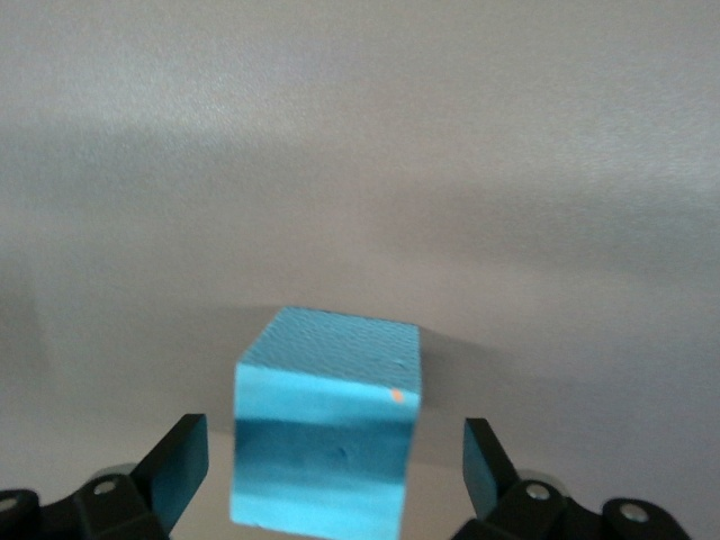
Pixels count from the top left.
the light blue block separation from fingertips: 39 mm.
